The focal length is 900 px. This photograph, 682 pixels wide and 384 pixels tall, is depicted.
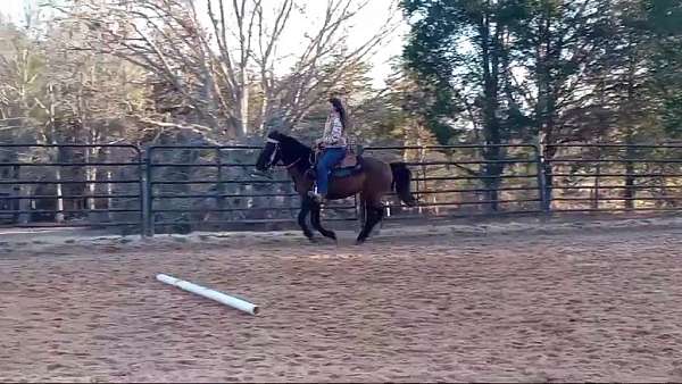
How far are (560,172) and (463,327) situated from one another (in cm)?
1167

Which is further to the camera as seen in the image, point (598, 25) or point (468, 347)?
point (598, 25)

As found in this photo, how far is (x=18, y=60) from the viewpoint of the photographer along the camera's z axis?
2417 centimetres

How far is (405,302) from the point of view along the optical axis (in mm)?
6781

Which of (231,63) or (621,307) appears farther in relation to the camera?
(231,63)

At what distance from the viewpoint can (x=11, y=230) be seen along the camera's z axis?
1345 cm

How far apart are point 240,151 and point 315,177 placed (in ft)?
12.3

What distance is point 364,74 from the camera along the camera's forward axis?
19.9 metres

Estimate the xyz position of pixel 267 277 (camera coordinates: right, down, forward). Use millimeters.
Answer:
(-665, 779, 8180)

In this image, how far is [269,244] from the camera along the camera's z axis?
38.0 ft

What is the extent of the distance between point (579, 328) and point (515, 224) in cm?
852

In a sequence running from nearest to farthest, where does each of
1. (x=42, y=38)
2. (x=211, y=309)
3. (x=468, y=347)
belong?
(x=468, y=347), (x=211, y=309), (x=42, y=38)

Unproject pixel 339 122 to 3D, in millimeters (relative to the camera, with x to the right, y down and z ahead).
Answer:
(-21, -869, 11203)

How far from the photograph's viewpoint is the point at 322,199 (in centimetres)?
1150

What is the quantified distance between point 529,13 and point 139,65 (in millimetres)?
8221

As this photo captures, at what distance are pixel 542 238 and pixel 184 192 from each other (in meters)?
5.85

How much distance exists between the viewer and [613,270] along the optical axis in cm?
856

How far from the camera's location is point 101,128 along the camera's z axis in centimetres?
2203

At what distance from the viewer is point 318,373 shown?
4.63m

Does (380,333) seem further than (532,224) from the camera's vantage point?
No

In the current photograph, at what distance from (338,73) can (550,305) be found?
44.8 feet

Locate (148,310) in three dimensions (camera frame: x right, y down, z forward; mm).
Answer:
(-1380, 851, 6457)

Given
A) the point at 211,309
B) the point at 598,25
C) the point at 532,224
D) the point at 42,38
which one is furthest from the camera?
the point at 42,38
